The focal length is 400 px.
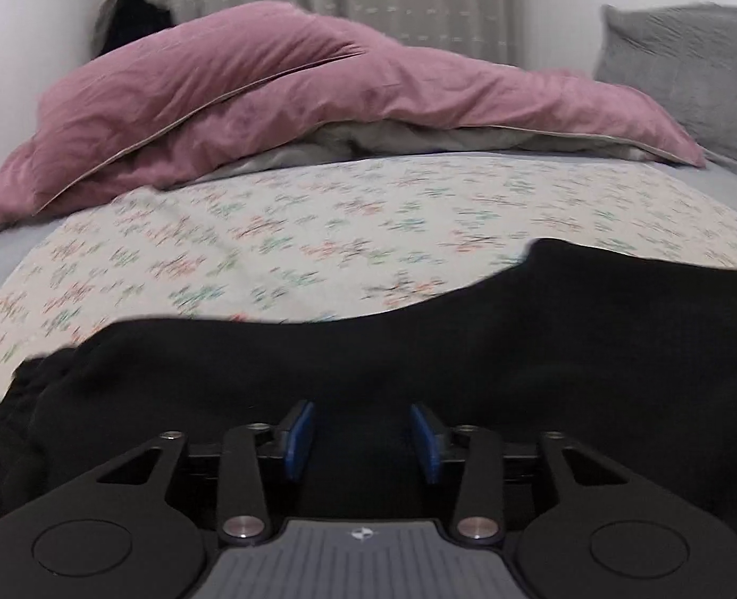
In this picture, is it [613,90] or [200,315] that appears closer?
[200,315]

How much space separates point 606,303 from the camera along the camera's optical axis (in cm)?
21.1

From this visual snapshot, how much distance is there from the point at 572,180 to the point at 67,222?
0.81 m

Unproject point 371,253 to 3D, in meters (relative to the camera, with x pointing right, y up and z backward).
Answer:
(0.002, 0.038, -0.325)

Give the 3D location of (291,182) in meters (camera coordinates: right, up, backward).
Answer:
(-0.108, 0.165, -0.535)

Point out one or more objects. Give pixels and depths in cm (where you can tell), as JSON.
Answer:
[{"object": "grey pillow", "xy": [704, 74]}, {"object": "mauve duvet", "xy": [278, 95], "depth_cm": 59.8}, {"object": "floral sheet", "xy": [278, 233], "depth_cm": 37.8}]

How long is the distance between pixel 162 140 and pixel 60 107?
0.809 feet

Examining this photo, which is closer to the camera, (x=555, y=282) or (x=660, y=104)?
(x=555, y=282)

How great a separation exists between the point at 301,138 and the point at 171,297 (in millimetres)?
452

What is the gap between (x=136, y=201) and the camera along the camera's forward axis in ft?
1.68

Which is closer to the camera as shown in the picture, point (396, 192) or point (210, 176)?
point (396, 192)

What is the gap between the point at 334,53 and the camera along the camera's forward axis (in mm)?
634

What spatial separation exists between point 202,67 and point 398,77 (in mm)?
344

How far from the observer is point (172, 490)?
6.6cm

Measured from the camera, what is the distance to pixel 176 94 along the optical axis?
21.93 inches

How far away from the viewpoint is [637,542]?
0.05 meters

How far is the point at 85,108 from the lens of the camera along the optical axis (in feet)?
1.67

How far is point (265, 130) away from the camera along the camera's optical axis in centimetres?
60.8
